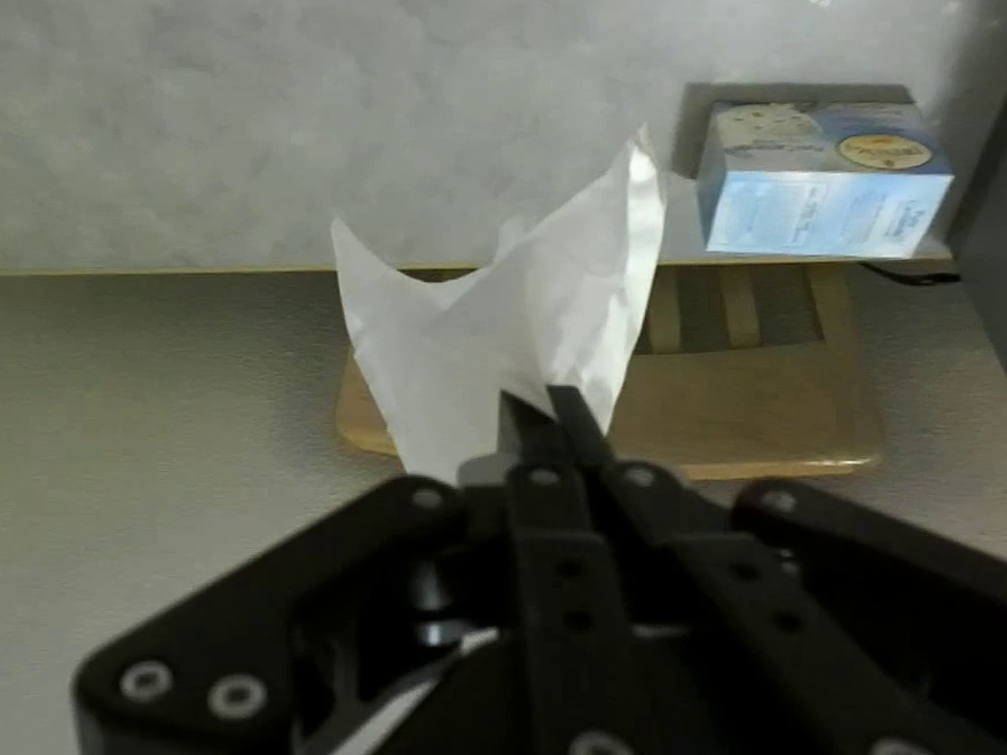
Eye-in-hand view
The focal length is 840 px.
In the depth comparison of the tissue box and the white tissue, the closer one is the white tissue.
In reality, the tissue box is 9.8 cm wide.
